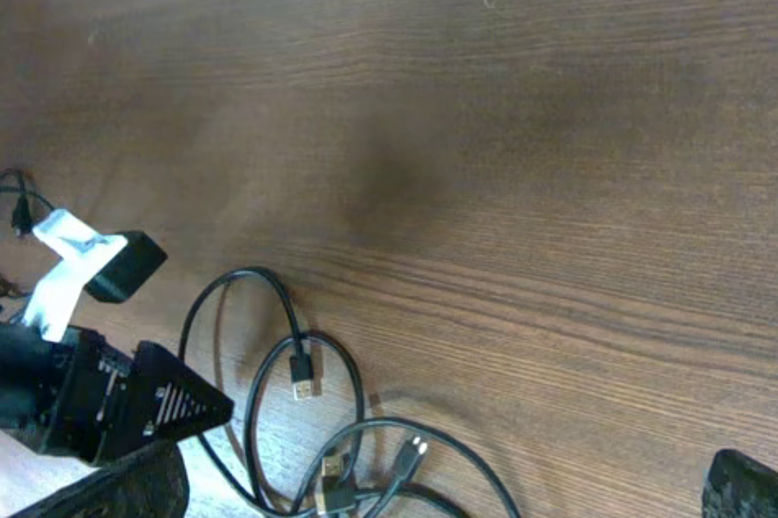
Q1. For alignment with the plug seen at [335, 494], is a rightward move of the end effector required? (yes/no)
A1. No

Q2. The plug seen at [335, 494] — how far ahead of the fingertips along the approach axis? Answer in a sentence.
A2. That'd be 18.7 centimeters.

